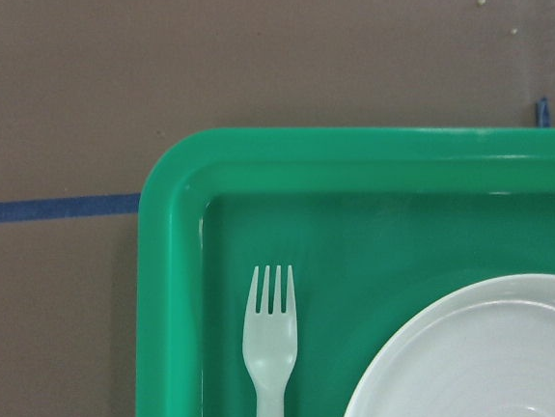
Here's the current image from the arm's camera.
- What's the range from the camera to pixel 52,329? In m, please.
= 0.21
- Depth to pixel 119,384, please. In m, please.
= 0.21
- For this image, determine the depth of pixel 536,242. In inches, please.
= 9
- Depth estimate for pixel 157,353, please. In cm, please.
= 18
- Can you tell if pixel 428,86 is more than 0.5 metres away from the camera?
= No
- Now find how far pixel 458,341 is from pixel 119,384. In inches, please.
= 6
